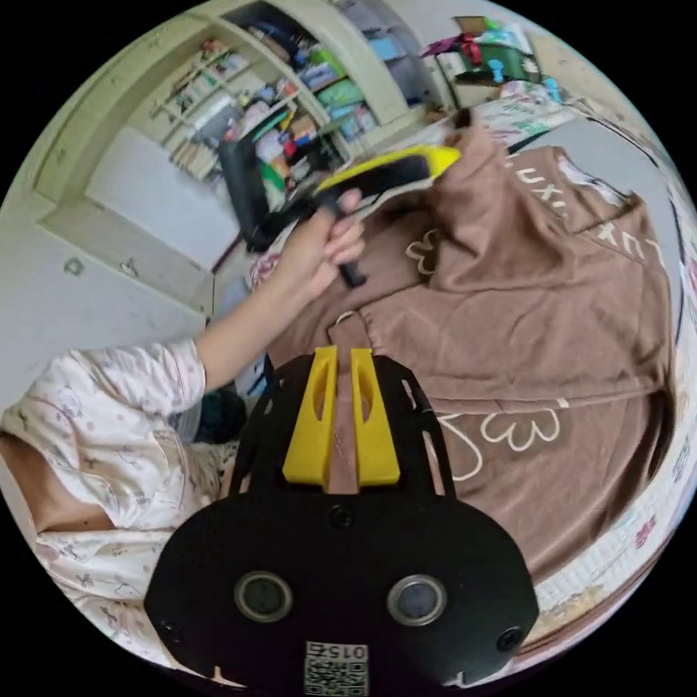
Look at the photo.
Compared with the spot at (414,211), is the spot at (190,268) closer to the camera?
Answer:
No
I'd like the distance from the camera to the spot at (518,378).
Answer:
Its depth is about 8.8 inches.
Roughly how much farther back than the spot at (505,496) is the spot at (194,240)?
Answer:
About 89.9 inches further away.
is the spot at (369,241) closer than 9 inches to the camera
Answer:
No
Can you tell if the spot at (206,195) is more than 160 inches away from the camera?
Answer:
No
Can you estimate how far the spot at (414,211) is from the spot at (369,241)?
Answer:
Around 5.1 inches.
